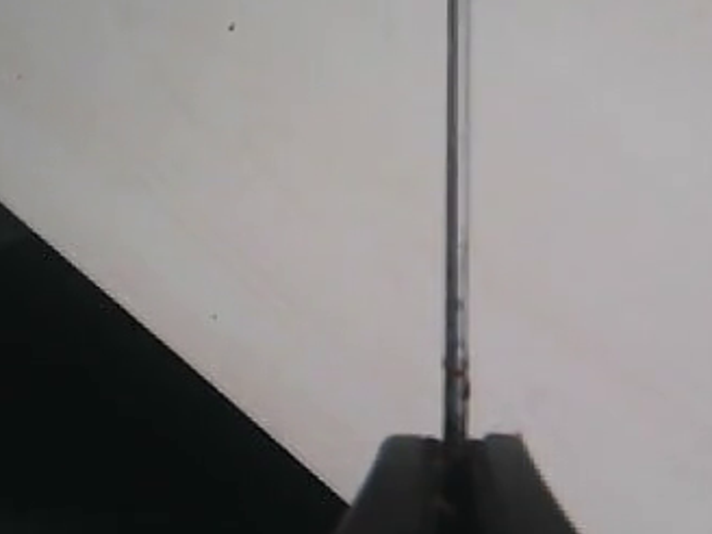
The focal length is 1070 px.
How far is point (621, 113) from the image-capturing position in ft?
0.852

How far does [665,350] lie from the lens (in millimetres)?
260

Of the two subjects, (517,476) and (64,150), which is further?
(64,150)

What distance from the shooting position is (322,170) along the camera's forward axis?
29.5cm

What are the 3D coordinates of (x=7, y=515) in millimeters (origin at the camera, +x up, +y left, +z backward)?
(-77, 107, -348)

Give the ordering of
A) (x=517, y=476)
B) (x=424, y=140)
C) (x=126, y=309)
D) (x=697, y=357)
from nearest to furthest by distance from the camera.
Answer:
1. (x=517, y=476)
2. (x=697, y=357)
3. (x=424, y=140)
4. (x=126, y=309)

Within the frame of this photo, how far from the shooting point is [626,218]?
0.261 metres

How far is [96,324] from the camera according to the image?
33.1 cm

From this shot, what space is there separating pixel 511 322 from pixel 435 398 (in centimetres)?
3.0

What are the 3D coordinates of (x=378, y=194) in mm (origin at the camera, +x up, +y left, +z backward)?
(20, -6, -289)

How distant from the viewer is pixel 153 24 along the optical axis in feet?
1.029

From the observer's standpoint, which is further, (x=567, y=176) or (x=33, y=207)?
(x=33, y=207)

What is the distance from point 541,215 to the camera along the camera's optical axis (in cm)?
27.1

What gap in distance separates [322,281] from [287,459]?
0.171 feet

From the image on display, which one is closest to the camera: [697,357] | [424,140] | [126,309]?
[697,357]

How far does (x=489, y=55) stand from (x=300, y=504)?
0.136m

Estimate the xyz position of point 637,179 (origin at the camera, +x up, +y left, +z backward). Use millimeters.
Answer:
(22, -69, -260)

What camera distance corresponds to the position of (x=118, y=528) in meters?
0.339

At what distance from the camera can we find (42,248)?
33.7 centimetres

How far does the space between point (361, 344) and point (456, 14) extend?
93mm

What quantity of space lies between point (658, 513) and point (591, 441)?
0.077 ft

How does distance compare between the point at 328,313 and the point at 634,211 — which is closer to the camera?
the point at 634,211

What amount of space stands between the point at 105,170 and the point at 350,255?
83mm
